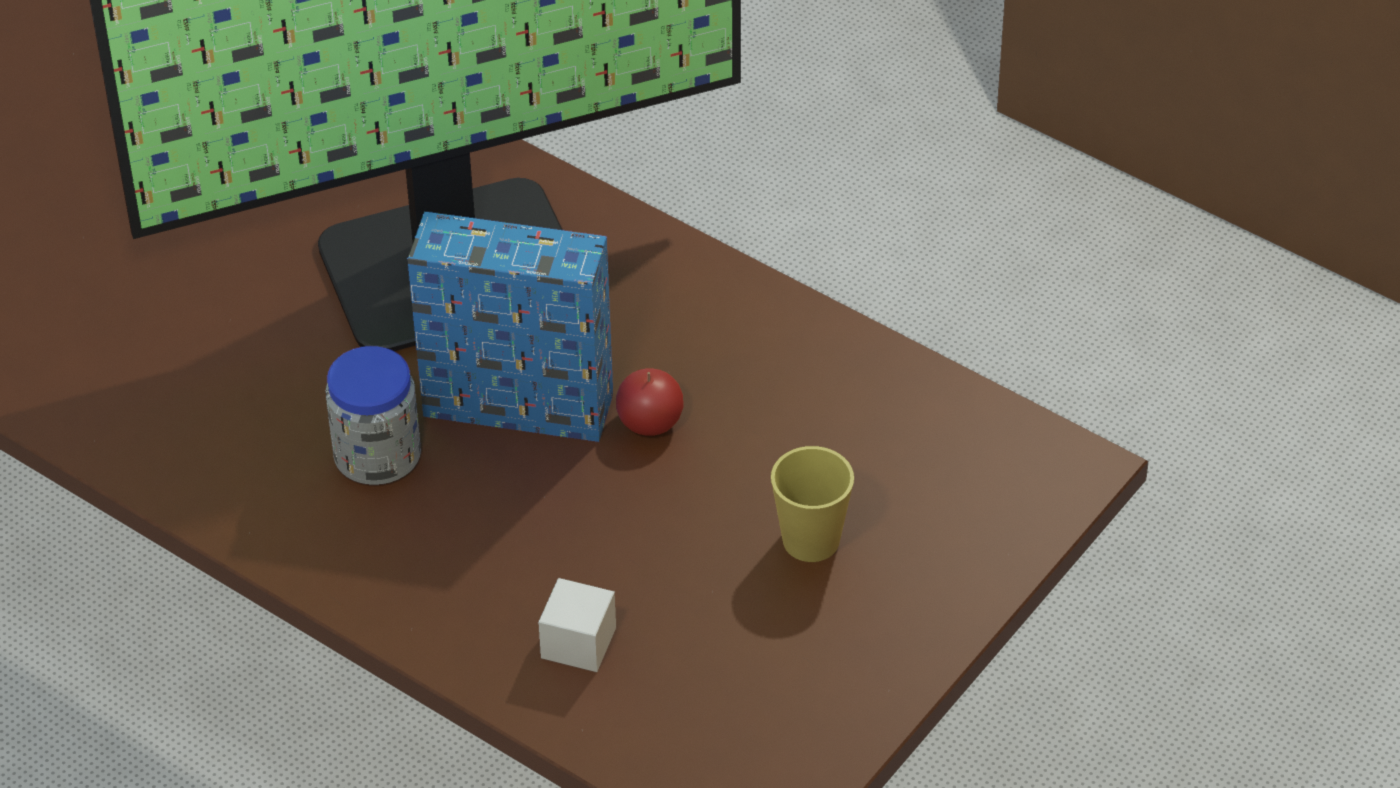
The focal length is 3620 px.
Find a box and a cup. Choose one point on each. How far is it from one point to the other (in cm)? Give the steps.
Box: at (512, 325), depth ≈ 311.7 cm
Cup: at (812, 500), depth ≈ 312.7 cm
Offset in the image plane ≈ 29.9 cm
Depth offset = 312.7 - 311.7 = 1.0 cm
Distance = sqrt(offset in the image plane^2 + depth offset^2) = sqrt(29.9^2 + 1.0^2) = 29.9 cm
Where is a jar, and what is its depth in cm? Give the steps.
Location: (373, 415)
Edge pixels: (365, 347), (379, 483)
Size in the image = sqrt((379 - 365)^2 + (483 - 347)^2) = 137 px
True size ≈ 12.2 cm
Depth = focal length * true size / size in the image = 3620 * 12.2 / 137 = 322.4 cm
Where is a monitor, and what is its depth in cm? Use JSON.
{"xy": [379, 109], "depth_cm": 317.7}
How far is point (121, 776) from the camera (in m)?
3.838
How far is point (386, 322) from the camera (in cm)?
329.5
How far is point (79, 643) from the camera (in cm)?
396.0
